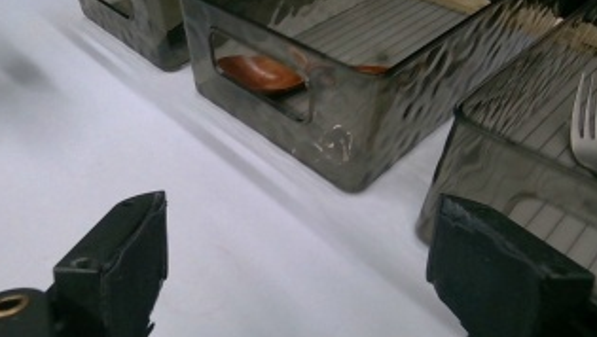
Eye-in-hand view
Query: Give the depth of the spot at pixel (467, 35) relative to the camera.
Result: roughly 8.7 inches
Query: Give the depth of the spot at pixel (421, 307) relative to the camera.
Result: roughly 7.2 inches
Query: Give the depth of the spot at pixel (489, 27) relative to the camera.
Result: roughly 9.5 inches
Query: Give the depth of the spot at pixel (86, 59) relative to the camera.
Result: roughly 13.1 inches
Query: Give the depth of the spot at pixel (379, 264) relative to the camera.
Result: roughly 7.8 inches
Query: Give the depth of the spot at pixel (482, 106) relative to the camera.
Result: roughly 7.4 inches
